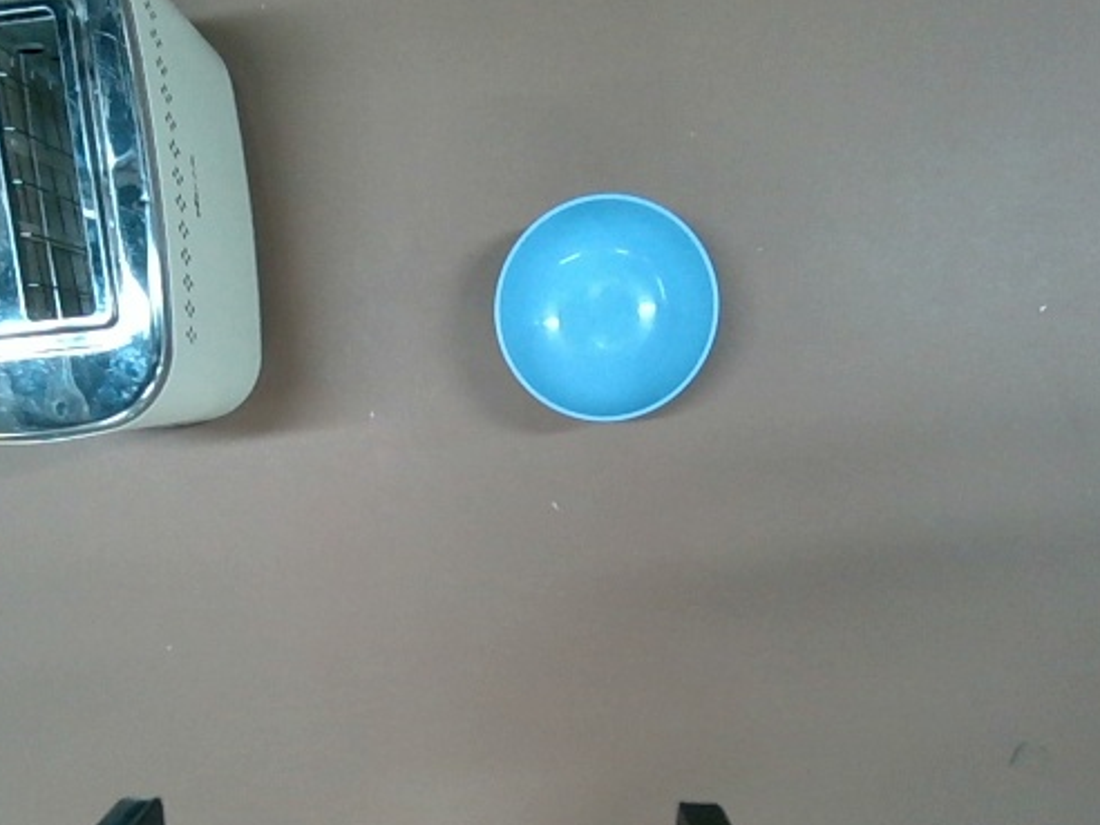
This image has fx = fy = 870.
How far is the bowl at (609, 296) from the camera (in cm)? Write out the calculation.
True size ≈ 13.6 cm
Opposite edges: (607, 195), (607, 419)
Size in pixels = 419 - 195 = 224 px
Depth = focal length * true size / size in pixels = 870 * 13.6 / 224 = 52.8 cm
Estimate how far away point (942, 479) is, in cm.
57.7
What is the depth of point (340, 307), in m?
0.58
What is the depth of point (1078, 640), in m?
0.59
